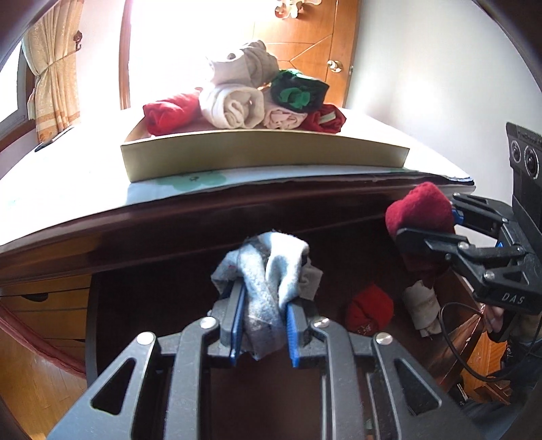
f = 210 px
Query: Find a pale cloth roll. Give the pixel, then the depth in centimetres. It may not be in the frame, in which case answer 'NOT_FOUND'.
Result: (420, 305), 22.8 centimetres
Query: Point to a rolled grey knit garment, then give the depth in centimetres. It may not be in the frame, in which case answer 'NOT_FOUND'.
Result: (268, 271), 10.4 centimetres
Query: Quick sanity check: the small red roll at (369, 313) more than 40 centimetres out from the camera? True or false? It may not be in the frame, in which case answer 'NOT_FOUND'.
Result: false
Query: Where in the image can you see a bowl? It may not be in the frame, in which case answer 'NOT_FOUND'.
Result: NOT_FOUND
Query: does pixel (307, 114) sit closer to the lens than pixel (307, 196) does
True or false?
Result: false
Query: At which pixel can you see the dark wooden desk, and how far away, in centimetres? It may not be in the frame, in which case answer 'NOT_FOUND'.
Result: (169, 230), 11.5 centimetres
